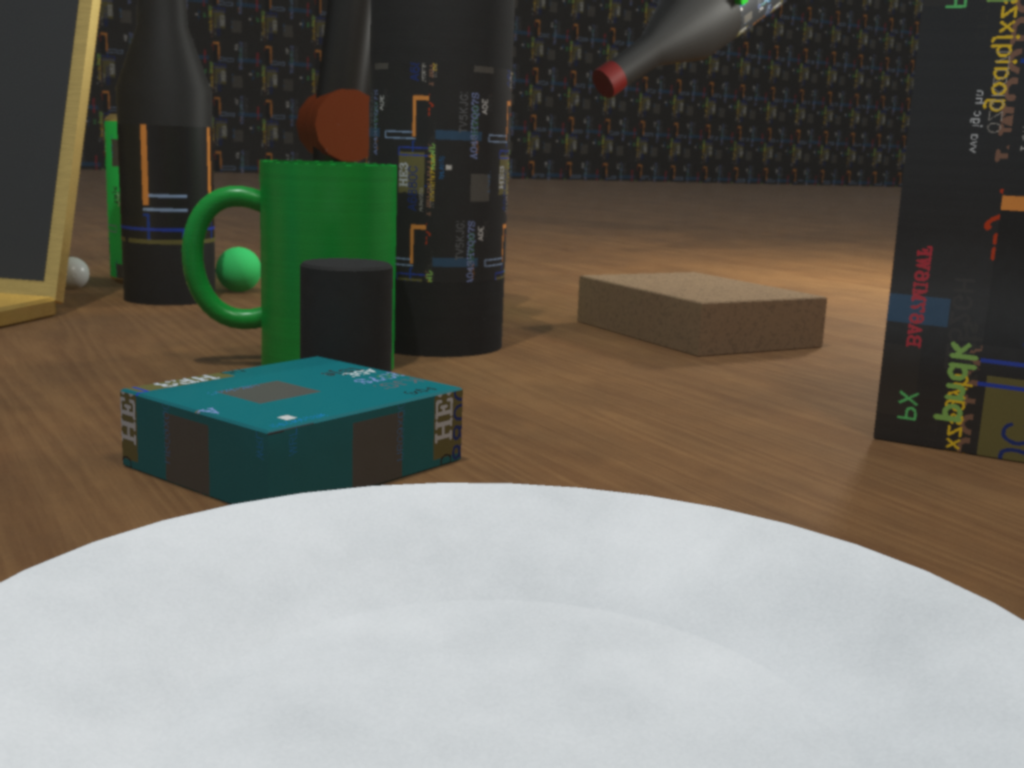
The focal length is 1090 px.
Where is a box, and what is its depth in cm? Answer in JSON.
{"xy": [702, 312], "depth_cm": 60.4}
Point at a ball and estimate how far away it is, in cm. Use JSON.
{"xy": [238, 269], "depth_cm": 77.1}
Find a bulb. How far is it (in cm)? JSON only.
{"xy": [76, 273], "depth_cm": 75.9}
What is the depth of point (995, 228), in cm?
40.9
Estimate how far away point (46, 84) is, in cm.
66.5
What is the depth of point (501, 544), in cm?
28.2
